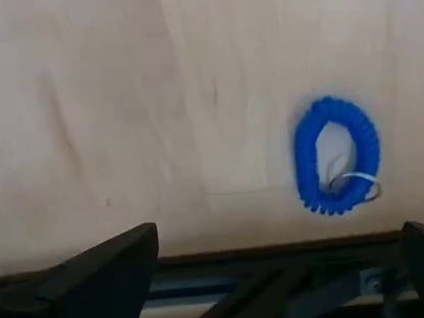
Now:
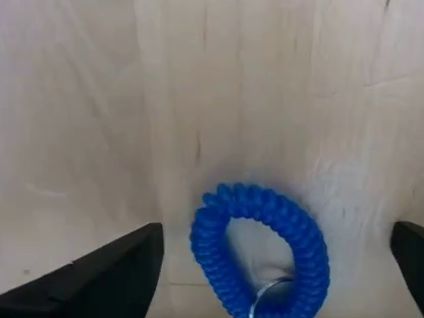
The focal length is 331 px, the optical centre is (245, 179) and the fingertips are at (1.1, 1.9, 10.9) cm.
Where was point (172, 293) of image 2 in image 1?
[210, 201]
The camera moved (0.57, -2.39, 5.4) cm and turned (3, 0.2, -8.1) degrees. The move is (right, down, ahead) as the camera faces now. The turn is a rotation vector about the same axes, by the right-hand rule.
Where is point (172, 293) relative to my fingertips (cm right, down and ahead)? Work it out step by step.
Match in image 1: (210, 201)
Lens distortion: small
Corrected for the turn = (210, 201) rotated by (-3, -0.2, 8.1) degrees = (205, 213)
Parallax in y = 213 - 293 = -80 px
Pixels from centre = 213 - 179 = 34 px
Depth = (focal length * move down - pixels from centre * move ahead) / parallax = (331 * (-2.39) - 34 * 5.4) / (-80) = (-791.09 - 183.6) / (-80) = -974.69 / (-80) = 12.2 cm
Right of the camera = (x - centre x) * depth / focal length = (172 - 245) * 12.2 / 331 = -2.7 cm
Down from the camera = (y - centre y) * depth / focal length = (293 - 179) * 12.2 / 331 = 4.2 cm
From the fingertips = (right, down, depth) - fingertips = (-2.7, 4.2, 12.2) - (1.1, 1.9, 10.9) = (-3.8, 2.3, 1.3) cm
Between the fingers? no
